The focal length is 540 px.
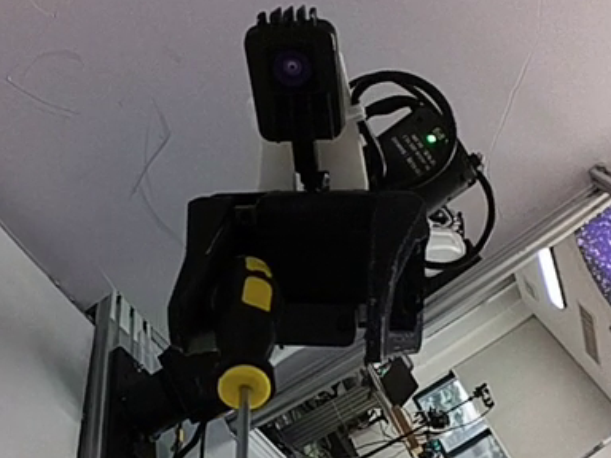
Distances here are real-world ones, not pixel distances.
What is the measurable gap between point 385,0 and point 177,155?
0.313 m

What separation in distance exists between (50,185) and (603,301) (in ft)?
12.869

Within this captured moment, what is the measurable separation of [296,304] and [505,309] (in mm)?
6300

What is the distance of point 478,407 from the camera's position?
8.519ft

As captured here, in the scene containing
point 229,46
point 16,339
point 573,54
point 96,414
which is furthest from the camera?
point 573,54

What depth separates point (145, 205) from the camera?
25.48 inches

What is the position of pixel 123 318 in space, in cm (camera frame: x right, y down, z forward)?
(-24.0, 11.8, 68.3)

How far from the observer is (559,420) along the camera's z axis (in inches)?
189.07

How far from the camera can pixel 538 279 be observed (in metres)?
5.249

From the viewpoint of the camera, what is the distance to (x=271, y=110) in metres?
0.212

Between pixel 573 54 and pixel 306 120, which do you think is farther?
pixel 573 54

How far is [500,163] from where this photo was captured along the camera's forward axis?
2.488 feet

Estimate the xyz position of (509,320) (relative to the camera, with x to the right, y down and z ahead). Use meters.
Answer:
(2.375, 1.003, 5.918)

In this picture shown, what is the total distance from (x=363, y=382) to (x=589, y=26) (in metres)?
2.838

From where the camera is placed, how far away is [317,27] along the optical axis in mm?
194

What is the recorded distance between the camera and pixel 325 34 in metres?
0.195

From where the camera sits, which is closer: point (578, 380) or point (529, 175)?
point (529, 175)

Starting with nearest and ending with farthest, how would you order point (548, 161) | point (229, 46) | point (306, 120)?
point (306, 120)
point (229, 46)
point (548, 161)

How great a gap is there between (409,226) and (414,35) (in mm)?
490

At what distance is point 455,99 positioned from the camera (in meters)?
0.695

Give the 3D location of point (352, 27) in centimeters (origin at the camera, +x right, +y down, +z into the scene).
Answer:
(6.0, -23.9, 61.7)

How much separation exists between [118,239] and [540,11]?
0.643 metres
